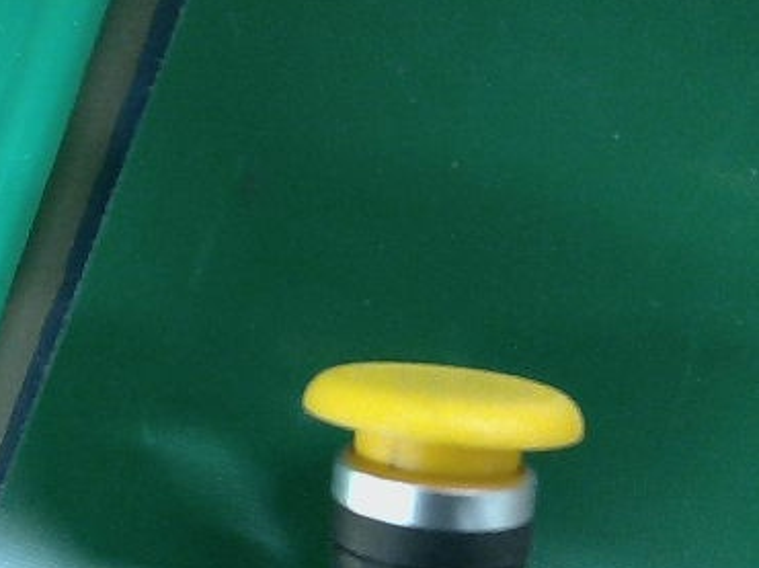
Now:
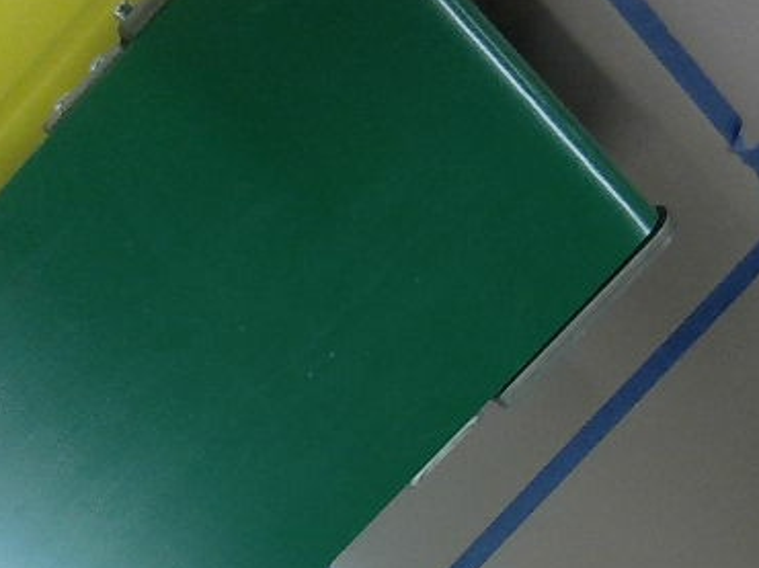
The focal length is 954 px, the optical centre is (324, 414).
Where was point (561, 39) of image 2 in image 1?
out of view
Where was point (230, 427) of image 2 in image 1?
out of view
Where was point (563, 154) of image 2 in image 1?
out of view
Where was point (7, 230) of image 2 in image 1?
out of view
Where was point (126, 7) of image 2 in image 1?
out of view
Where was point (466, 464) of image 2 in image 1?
out of view
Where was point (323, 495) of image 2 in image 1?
out of view
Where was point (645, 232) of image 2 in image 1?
out of view
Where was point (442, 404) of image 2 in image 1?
out of view
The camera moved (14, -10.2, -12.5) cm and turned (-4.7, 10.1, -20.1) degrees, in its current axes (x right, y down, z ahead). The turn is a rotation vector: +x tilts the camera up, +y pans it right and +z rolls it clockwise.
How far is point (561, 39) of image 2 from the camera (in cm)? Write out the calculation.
Same point in image 1: out of view, so can't triangulate
Depth by eye ≈ 34.7 cm
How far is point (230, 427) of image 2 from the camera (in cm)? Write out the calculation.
Same point in image 1: out of view, so can't triangulate
Depth by eye ≈ 29.0 cm
